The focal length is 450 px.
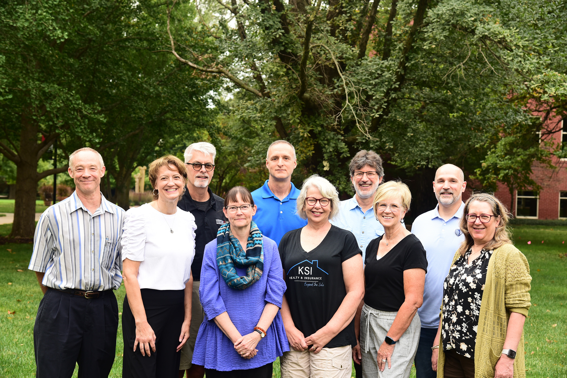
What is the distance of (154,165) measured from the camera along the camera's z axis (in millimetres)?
3625

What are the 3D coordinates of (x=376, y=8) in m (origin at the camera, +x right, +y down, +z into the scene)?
(2.55, -4.98, 12.31)

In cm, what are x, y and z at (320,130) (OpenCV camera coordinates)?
(98, -154, 1189)

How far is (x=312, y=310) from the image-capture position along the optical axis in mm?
3369

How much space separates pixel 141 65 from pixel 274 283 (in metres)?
17.5

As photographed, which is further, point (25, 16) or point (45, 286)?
point (25, 16)

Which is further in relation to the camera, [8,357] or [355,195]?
[8,357]

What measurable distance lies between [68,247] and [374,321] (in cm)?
245

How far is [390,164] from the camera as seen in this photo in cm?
2431

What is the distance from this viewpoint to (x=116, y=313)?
12.2ft

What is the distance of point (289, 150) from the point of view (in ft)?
13.7

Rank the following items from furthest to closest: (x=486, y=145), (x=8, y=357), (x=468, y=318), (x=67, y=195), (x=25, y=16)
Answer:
1. (x=67, y=195)
2. (x=486, y=145)
3. (x=25, y=16)
4. (x=8, y=357)
5. (x=468, y=318)

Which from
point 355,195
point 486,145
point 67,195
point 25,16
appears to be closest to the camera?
point 355,195

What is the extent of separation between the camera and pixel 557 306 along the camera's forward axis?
9.09 metres

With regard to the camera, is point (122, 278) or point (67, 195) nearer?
point (122, 278)

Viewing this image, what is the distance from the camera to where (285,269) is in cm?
348

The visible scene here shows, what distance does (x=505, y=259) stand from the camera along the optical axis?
9.90ft

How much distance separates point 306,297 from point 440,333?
105 cm

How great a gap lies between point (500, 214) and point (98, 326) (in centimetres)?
314

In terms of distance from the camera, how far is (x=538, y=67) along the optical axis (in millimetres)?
9930

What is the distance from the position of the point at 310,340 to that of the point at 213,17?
14929 mm

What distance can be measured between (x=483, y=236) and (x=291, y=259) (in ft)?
4.56

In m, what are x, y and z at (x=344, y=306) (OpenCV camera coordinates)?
(0.45, 0.88, 3.33)
